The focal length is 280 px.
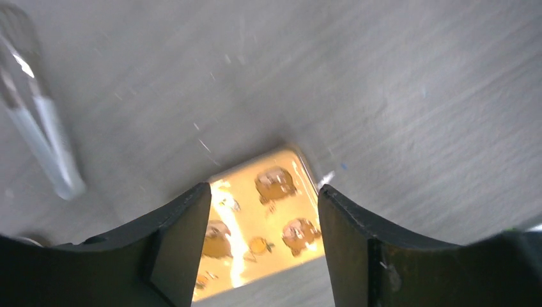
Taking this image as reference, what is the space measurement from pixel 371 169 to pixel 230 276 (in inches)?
7.79

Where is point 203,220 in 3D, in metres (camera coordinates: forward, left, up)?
(0.140, 0.033, -0.032)

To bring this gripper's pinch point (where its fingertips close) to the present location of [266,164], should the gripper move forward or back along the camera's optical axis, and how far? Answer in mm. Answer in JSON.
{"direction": "forward", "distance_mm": 124}

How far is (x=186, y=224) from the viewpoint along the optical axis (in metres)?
0.110

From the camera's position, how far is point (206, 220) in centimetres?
14.6

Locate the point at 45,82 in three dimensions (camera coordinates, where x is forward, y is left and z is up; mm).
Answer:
(355, 288, 96)

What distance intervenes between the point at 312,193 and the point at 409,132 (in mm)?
128

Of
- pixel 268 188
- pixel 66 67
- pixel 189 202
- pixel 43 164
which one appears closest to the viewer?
pixel 189 202

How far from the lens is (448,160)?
29.7 cm

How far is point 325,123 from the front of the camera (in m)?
0.310

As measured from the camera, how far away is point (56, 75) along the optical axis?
351 mm

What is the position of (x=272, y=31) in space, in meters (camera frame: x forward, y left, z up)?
(0.300, -0.005, 0.137)

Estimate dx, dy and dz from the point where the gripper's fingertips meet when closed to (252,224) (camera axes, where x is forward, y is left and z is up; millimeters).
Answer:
(140, 13, -53)

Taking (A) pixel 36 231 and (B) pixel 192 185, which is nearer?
(B) pixel 192 185

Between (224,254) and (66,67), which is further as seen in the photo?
(66,67)

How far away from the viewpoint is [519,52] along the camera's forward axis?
26.8 centimetres

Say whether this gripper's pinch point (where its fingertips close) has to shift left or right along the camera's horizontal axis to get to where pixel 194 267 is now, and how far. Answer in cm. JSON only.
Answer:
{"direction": "left", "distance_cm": 2.9}

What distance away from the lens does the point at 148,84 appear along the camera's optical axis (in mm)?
333

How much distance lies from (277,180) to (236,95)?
114mm

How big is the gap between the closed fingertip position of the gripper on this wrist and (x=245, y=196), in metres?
0.138

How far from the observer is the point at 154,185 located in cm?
35.7

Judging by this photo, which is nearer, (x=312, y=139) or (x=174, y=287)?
(x=174, y=287)

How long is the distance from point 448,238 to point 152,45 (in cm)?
40.9

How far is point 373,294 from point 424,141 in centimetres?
27.0

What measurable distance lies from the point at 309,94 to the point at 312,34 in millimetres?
62

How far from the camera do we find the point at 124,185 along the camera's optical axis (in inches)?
14.35

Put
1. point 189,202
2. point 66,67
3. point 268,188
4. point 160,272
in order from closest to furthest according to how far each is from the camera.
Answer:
point 160,272, point 189,202, point 268,188, point 66,67
